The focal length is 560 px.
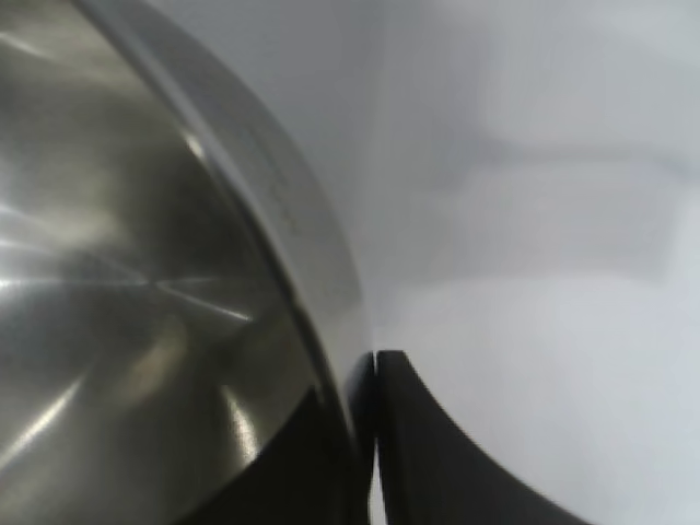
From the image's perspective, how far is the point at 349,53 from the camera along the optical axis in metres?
0.190

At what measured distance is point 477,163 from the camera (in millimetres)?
180

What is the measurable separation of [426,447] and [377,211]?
0.125m

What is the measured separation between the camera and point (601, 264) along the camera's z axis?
0.174m

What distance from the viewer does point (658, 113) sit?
0.162m

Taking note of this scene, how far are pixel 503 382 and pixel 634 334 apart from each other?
0.045m

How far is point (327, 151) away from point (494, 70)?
0.063m

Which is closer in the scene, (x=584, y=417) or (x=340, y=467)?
(x=340, y=467)

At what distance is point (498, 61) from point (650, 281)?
0.081m

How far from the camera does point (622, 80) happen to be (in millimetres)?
164

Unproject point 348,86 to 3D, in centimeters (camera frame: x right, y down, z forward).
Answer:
(-0.2, -5.6, 19.3)

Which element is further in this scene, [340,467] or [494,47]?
[494,47]

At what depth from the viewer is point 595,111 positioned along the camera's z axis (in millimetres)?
167

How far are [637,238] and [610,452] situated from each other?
71 mm

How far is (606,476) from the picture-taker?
0.187m

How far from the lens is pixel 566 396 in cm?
18.6

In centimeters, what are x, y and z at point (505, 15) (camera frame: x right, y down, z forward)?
(4.5, -7.0, 16.9)

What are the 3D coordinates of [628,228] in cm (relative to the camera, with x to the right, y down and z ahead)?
(8.2, -0.7, 17.0)

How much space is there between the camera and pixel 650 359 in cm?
17.3

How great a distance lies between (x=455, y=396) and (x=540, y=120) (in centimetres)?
9.9

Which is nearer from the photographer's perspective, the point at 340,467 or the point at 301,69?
the point at 340,467
